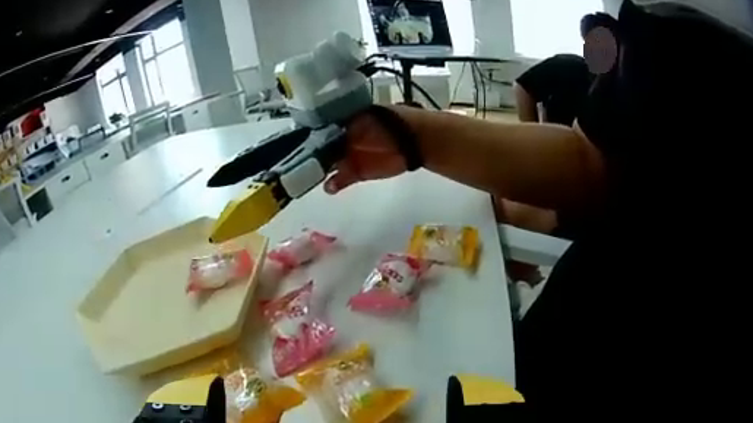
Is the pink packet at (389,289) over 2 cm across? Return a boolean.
True
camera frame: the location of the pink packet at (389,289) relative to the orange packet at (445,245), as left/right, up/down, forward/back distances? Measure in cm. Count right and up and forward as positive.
(-5.5, -3.0, -3.5)
